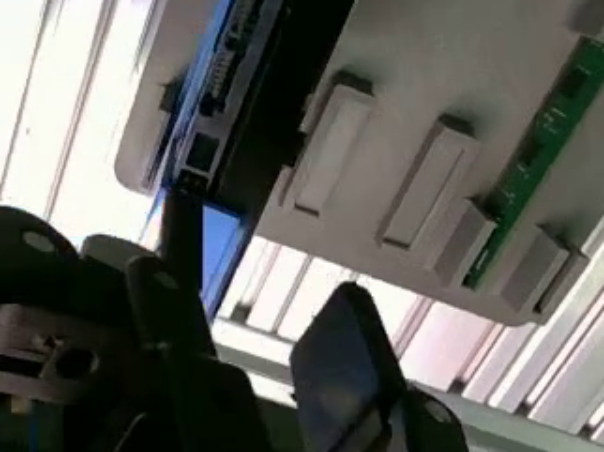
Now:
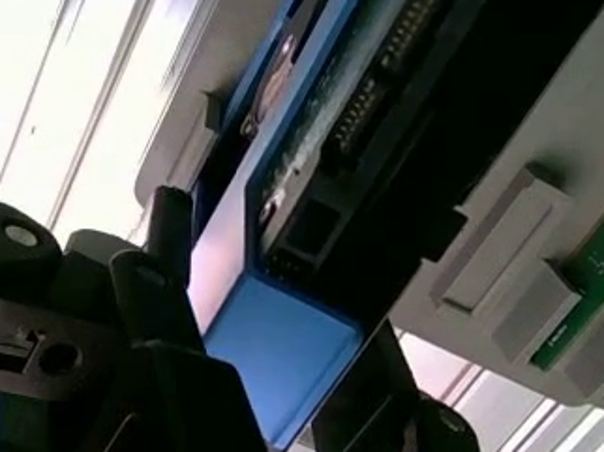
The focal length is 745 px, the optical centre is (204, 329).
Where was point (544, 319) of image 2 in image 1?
[468, 247]
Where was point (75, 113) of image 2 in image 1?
[60, 112]
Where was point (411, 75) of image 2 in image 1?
[249, 41]
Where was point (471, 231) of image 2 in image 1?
[401, 179]
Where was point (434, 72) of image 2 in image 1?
[263, 36]
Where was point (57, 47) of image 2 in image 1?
[39, 60]
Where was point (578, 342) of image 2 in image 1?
[505, 265]
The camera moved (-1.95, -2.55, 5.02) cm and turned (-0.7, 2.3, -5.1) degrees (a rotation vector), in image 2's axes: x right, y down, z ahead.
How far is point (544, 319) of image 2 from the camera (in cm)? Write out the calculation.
Same point in image 1: (468, 247)
Lens distortion: small
With the camera's turn undone = (468, 247) rotated by (0.7, -2.3, 5.1) degrees = (442, 261)
Disparity in x = 442 - 544 = -102 px
Pixels from centre = 442 - 204 = 238 px
Depth = (focal length · move right - pixels from centre · move ahead) / disparity = (745 · (-1.95) - 238 · 5.02) / (-102) = (-1452.75 - 1194.76) / (-102) = -2647.51 / (-102) = 26.0 cm
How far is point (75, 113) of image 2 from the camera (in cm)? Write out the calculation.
Same point in image 1: (60, 112)
Lens distortion: small
With the camera's turn undone = (60, 112) rotated by (0.7, -2.3, 5.1) degrees = (49, 87)
Disparity in x = 49 - 75 = -26 px
Pixels from centre = 49 - 204 = -155 px
Depth = (focal length · move right - pixels from centre · move ahead) / disparity = (745 · (-1.95) - (-155) · 5.02) / (-26) = (-1452.75 - (-778.1)) / (-26) = -674.65 / (-26) = 25.9 cm
